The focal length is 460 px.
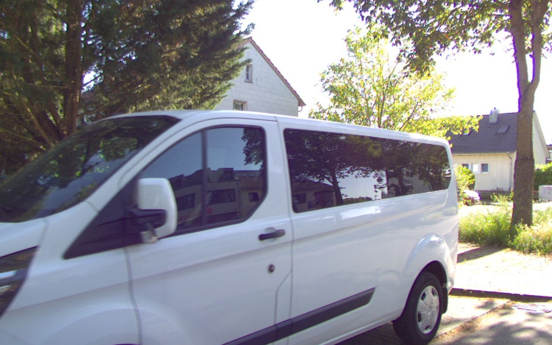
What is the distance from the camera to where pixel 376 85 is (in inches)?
1046

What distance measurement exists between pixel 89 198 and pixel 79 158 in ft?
1.48

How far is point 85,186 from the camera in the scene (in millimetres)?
2254

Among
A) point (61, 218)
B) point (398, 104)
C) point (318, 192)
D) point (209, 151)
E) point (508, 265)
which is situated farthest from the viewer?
point (398, 104)

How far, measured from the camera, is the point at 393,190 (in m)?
4.04

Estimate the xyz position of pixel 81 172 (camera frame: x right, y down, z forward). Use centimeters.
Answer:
(-116, 0, 263)

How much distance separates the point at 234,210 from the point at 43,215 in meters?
1.31

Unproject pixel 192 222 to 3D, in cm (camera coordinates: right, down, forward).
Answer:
(-61, 35, 330)

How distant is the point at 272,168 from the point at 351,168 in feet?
2.64

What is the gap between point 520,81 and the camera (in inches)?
463

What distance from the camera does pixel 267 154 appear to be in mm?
2974

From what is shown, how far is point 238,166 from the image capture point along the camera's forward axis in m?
3.26

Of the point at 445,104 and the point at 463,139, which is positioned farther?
the point at 463,139

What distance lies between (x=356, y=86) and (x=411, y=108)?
466 cm

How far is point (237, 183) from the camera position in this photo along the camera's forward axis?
3211mm

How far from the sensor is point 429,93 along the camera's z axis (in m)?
25.0

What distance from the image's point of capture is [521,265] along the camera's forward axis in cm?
799

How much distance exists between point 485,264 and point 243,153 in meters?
6.16

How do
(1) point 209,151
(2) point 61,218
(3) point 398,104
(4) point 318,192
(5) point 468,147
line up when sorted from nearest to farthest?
(2) point 61,218, (1) point 209,151, (4) point 318,192, (3) point 398,104, (5) point 468,147

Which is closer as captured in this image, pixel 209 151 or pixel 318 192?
pixel 209 151

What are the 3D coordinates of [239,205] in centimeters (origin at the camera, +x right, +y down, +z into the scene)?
(-25, 21, 307)

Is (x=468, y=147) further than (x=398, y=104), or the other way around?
(x=468, y=147)

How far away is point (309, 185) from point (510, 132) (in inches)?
1581
